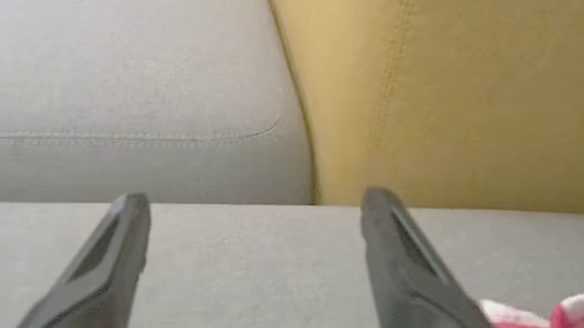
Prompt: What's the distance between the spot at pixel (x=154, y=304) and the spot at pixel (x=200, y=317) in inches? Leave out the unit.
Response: 1.0

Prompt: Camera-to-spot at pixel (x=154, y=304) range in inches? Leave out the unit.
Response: 10.5

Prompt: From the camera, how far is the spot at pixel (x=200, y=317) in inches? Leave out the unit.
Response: 10.3

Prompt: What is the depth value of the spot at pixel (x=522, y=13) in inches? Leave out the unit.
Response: 15.2

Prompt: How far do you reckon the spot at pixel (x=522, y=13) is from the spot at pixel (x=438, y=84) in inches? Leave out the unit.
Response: 2.9

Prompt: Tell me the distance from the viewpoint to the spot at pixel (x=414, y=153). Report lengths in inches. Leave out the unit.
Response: 17.9

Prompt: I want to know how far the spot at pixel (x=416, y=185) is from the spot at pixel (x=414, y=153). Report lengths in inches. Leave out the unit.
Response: 1.3

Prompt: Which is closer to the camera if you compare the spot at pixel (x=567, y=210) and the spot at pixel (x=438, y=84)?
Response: spot at pixel (x=438, y=84)

